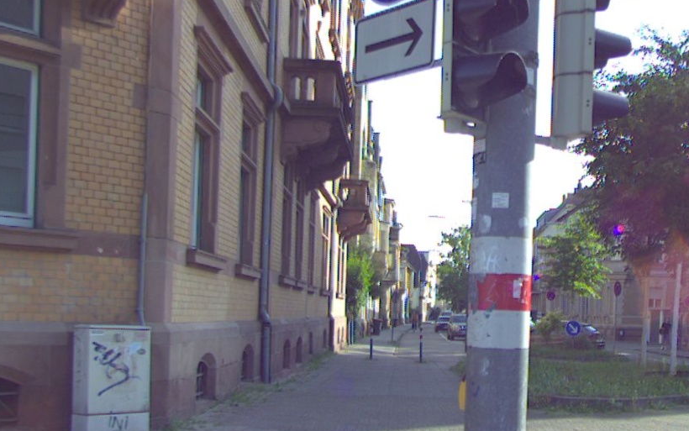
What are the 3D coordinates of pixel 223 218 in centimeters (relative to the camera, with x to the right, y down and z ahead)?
(-158, 6, 1137)

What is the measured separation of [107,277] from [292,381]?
6.78m

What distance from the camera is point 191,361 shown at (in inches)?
372

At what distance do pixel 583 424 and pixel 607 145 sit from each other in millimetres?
9440

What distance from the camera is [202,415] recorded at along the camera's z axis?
938cm

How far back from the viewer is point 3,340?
24.8 ft

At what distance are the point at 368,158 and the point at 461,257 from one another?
32.8 metres

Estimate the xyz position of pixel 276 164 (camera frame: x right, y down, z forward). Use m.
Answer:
(-1.15, -0.82, 14.86)

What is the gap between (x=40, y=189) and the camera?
8.04 metres

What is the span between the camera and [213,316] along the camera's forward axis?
10.8 metres

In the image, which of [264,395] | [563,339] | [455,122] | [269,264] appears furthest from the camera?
[563,339]

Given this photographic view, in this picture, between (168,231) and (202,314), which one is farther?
(202,314)

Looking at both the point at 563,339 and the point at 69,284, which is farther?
the point at 563,339

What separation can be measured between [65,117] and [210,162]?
297cm

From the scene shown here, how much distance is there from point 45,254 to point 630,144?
12.3 meters

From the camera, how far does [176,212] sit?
907 cm

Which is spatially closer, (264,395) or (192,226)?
(192,226)

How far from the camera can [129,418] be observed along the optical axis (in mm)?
7828

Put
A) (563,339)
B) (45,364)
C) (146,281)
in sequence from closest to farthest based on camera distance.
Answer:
(45,364) → (146,281) → (563,339)

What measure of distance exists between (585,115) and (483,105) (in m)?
0.56

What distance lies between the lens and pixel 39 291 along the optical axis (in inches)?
310

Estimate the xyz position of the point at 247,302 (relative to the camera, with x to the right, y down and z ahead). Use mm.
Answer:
(-1494, 1315, 13240)

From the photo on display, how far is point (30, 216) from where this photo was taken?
812cm
